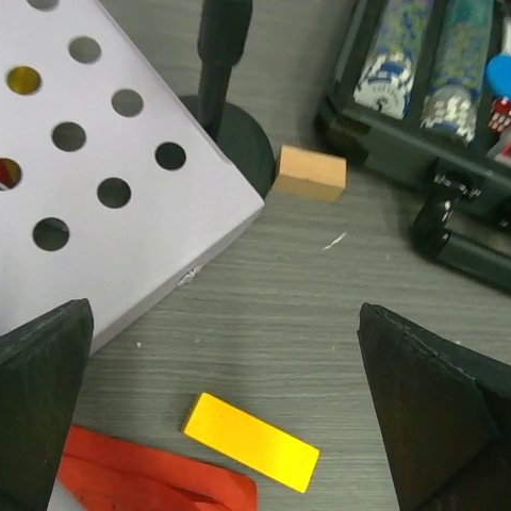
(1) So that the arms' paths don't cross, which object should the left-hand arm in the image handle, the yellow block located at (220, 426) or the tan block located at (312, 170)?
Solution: The yellow block
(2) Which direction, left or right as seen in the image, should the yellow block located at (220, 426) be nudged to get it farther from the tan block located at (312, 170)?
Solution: Left
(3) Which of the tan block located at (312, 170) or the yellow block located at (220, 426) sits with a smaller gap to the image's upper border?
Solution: The tan block
